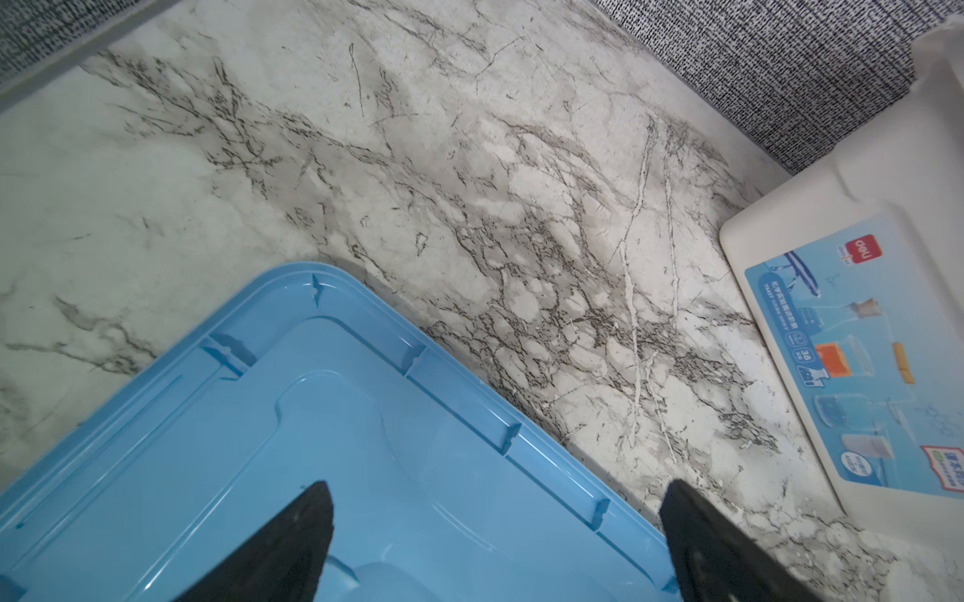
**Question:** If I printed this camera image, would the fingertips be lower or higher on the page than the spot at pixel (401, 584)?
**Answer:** Higher.

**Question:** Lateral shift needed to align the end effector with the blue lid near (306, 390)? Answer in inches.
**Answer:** 4 in left.

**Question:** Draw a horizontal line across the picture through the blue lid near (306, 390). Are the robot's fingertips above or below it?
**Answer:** Below.

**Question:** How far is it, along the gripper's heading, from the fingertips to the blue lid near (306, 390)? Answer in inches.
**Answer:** 3 in.

